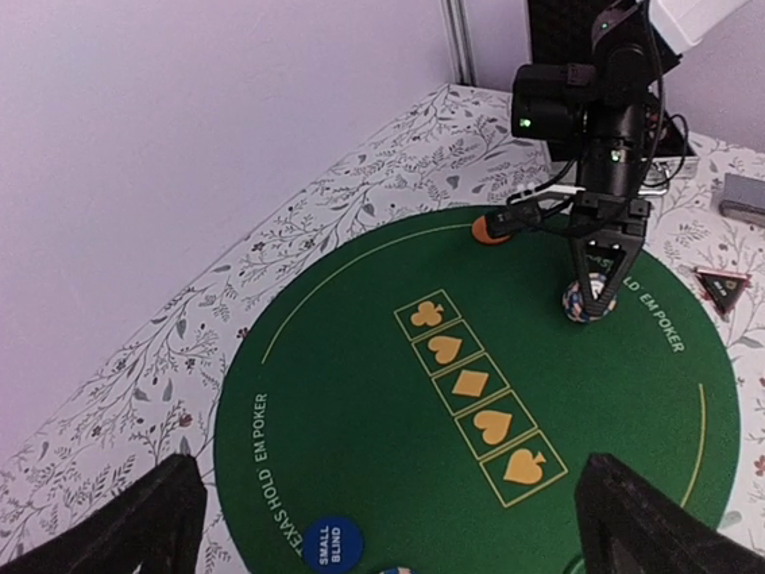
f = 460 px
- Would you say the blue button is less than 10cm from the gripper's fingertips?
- no
